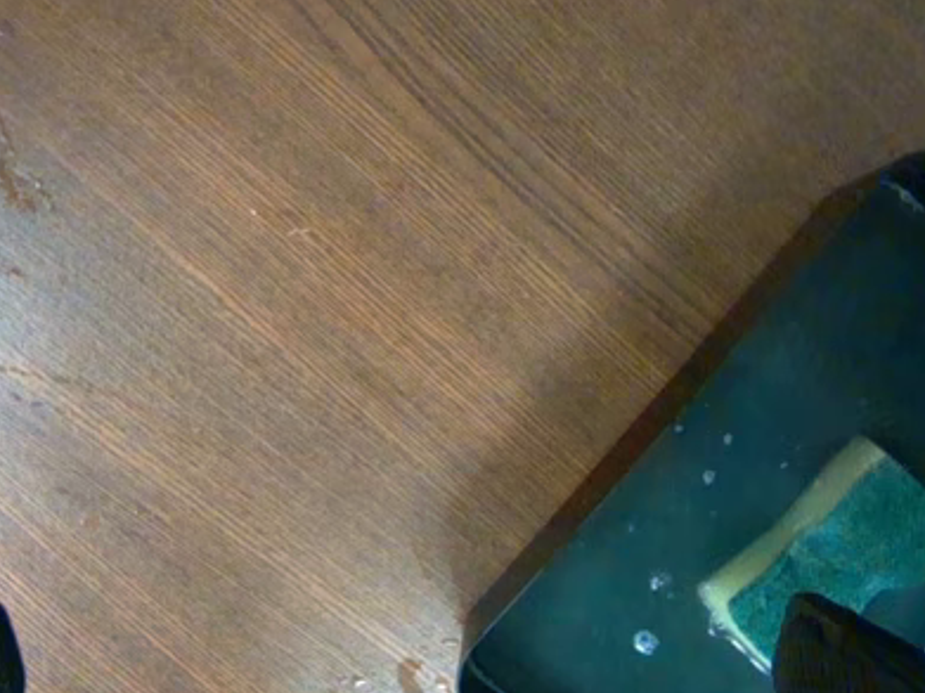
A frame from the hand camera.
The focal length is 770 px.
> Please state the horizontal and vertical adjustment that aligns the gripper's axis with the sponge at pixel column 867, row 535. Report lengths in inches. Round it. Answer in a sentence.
It's 7 inches to the right and 5 inches down in the gripper's frame.
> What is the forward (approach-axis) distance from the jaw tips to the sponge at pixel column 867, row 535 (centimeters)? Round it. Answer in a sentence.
The gripper's remaining advance to be level with the sponge at pixel column 867, row 535 is 17 centimeters.
